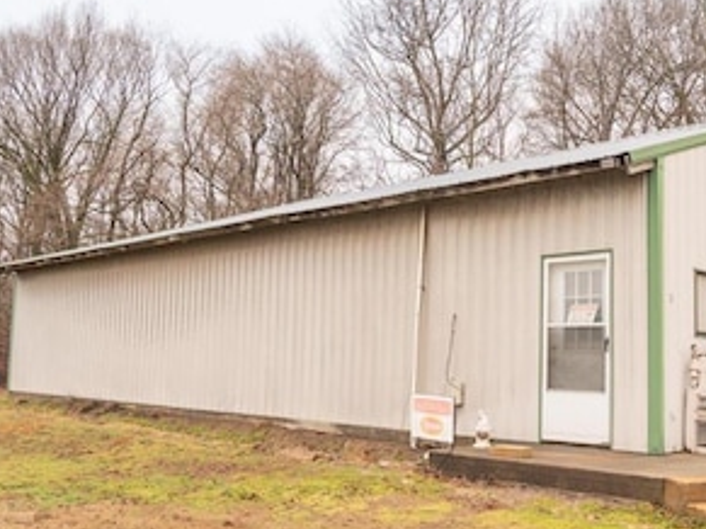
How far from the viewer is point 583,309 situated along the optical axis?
301 inches

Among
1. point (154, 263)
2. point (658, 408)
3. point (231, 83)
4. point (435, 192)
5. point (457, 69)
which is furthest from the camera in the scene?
point (231, 83)

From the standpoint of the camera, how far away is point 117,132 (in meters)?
29.5

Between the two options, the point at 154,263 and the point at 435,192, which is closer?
the point at 435,192

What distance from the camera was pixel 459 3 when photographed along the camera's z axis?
945 inches

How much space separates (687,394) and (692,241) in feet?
4.79

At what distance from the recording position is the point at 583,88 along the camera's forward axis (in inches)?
928

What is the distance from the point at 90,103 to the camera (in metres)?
29.6

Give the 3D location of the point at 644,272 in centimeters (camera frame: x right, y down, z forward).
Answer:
(259, 8, 711)

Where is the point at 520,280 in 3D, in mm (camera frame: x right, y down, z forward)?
(1677, 159, 8186)

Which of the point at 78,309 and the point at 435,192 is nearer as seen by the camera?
the point at 435,192

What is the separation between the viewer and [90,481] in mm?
7823

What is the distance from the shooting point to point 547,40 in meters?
24.1

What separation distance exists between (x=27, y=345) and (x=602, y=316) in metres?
14.4

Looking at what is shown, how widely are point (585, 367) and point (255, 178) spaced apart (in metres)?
22.2

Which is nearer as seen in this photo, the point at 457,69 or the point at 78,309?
the point at 78,309

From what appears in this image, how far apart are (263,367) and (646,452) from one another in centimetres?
592

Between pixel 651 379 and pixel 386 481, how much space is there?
8.04ft

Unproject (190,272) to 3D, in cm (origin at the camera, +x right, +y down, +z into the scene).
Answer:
(-242, 12, 1339)

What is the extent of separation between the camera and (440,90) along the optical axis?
24020 millimetres

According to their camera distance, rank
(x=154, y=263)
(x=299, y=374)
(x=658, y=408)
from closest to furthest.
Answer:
(x=658, y=408) < (x=299, y=374) < (x=154, y=263)

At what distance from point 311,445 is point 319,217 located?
2754 millimetres

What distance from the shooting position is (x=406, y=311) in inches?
370
